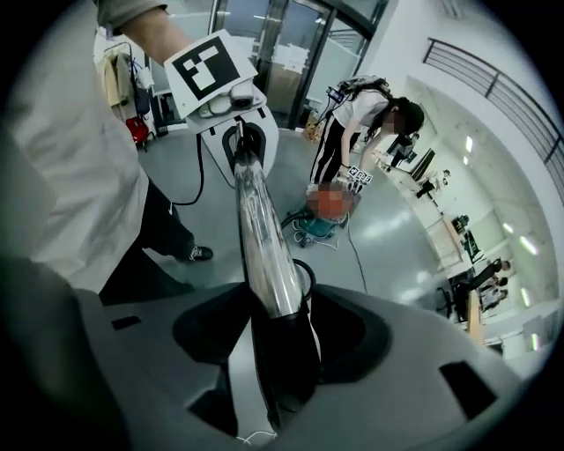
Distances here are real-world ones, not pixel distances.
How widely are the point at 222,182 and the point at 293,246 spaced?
37.36 inches

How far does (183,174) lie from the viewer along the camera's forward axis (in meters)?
1.252

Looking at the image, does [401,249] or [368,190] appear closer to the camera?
[401,249]

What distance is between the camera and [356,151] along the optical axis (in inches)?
114.32

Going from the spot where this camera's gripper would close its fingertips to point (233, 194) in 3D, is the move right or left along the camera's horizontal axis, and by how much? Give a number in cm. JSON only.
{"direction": "left", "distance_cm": 43.1}

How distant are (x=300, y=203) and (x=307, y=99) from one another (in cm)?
235.0

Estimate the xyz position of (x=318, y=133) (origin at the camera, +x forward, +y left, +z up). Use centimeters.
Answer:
(232.5, -80.2, 170.9)

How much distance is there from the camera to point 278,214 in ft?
4.102

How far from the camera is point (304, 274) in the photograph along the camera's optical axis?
993 millimetres

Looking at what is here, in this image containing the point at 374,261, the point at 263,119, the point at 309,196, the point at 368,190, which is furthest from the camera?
the point at 368,190

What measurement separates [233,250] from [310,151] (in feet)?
6.961

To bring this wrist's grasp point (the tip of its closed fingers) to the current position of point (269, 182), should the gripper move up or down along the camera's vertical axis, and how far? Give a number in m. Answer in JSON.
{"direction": "up", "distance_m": 0.467}

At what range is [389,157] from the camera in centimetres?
352.2

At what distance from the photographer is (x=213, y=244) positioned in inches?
37.42

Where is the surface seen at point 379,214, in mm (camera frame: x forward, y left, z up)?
(1718, -1512, 76)

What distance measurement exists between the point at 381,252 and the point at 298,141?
7.440ft

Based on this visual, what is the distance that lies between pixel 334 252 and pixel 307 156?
1.611m

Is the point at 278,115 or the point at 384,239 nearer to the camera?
the point at 384,239

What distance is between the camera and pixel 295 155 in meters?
1.974

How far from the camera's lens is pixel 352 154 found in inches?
109.95

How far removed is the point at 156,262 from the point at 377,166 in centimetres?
458.5

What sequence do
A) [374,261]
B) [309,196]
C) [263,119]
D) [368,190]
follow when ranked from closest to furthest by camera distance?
[263,119] → [309,196] → [374,261] → [368,190]

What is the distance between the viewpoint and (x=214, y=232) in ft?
3.279

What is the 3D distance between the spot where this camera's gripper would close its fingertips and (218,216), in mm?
1107

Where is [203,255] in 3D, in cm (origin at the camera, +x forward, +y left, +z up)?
(84.1, 51.9, -24.6)

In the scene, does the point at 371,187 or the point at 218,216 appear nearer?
the point at 218,216

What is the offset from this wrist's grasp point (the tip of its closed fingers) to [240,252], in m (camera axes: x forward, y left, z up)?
(0.865, 0.279, -0.195)
